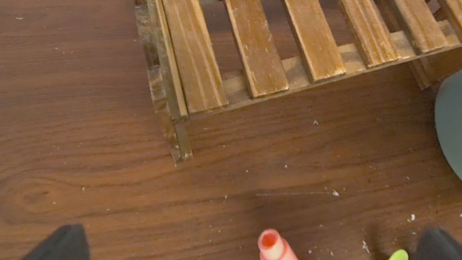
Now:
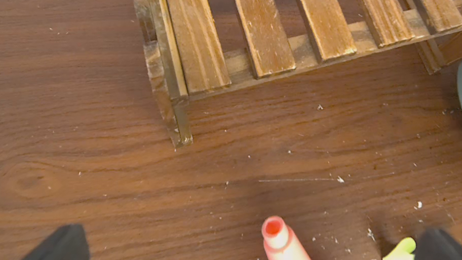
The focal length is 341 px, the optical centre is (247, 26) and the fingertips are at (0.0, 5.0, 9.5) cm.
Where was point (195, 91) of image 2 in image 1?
[194, 112]
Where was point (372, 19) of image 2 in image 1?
[360, 41]
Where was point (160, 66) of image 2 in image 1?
[162, 89]
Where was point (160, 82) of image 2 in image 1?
[162, 104]
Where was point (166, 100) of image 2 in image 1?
[168, 120]
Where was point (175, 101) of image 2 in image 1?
[176, 121]
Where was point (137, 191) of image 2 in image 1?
[139, 206]
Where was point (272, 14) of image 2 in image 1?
[267, 38]
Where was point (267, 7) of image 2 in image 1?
[261, 31]
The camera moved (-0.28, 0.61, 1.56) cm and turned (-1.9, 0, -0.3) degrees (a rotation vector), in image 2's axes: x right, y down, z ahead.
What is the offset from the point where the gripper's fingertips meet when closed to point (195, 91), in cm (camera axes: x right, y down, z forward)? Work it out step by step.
Same point in image 1: (194, 112)
Lens distortion: small
Without the rotation = (194, 112) rotated by (1.9, 0, 0.3) degrees = (194, 100)
Disparity in y = 100 - 91 = 9 px, too small to triangulate
Depth ≈ 18.5 cm
Right of the camera ≈ -2.8 cm
Down from the camera ≈ 3.3 cm
Offset = (right, down, depth) - fingertips = (-2.8, 3.3, 18.5) - (0.0, 5.0, 9.5) = (-2.8, -1.7, 9.0) cm
Is that point where the fingertips would close? no
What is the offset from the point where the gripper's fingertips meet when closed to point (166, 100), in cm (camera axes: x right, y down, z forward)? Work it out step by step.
Same point in image 1: (168, 120)
Lens distortion: small
Without the rotation = (168, 120) rotated by (1.9, 0, 0.3) degrees = (168, 108)
Disparity in y = 108 - 100 = 8 px, too small to triangulate
Depth ≈ 18.9 cm
Right of the camera ≈ -4.5 cm
Down from the camera ≈ 3.8 cm
Offset = (right, down, depth) - fingertips = (-4.5, 3.8, 18.9) - (0.0, 5.0, 9.5) = (-4.5, -1.2, 9.4) cm
Is that point where the fingertips would close? no
